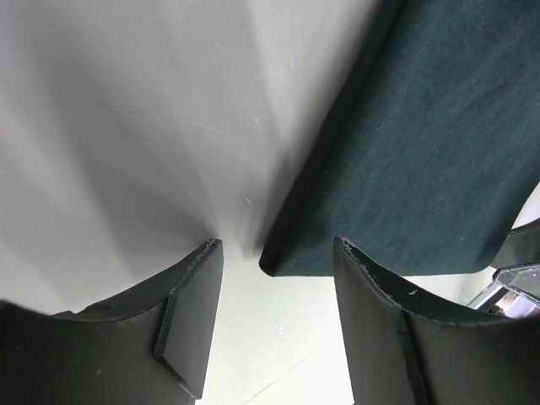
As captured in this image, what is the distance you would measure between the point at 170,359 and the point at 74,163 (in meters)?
0.065

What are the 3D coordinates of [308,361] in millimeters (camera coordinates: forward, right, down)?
(262, 27, 127)

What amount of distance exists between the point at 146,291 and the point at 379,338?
60mm

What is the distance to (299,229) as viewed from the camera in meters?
0.153

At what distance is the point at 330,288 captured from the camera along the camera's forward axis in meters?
0.223

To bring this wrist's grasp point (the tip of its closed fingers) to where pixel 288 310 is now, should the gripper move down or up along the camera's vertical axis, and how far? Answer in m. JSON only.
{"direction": "down", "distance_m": 0.049}

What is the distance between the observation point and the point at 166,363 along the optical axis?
0.251 feet

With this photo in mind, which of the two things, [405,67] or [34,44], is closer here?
[34,44]

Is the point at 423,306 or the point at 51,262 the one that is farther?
the point at 51,262

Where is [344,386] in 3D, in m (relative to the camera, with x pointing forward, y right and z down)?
(0.343, 0.074, 0.193)

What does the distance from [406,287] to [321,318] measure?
0.160 metres

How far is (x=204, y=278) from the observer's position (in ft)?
0.370

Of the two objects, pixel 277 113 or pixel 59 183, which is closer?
pixel 59 183

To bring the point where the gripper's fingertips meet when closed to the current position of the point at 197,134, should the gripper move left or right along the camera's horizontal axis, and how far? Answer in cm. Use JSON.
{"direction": "left", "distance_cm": 2.8}

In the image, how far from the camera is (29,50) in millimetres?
82

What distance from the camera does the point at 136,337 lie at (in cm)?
6.1

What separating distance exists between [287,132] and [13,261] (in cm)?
10.7

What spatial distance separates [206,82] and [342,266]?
0.270 feet

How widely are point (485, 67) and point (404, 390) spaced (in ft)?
0.565

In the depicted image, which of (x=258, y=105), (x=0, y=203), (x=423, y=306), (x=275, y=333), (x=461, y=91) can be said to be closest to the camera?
(x=423, y=306)

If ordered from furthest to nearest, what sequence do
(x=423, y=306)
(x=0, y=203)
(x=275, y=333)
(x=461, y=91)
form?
(x=275, y=333), (x=461, y=91), (x=0, y=203), (x=423, y=306)

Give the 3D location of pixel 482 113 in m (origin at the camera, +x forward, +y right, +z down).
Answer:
(0.193, 0.123, -0.053)

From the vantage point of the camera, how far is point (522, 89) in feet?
0.662

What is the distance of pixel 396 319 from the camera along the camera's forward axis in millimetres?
67

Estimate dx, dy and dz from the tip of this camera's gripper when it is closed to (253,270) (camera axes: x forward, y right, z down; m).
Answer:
(0.021, -0.012, 0.016)

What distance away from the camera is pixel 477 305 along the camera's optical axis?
0.477 metres

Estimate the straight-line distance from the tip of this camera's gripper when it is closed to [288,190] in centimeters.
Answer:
2.6
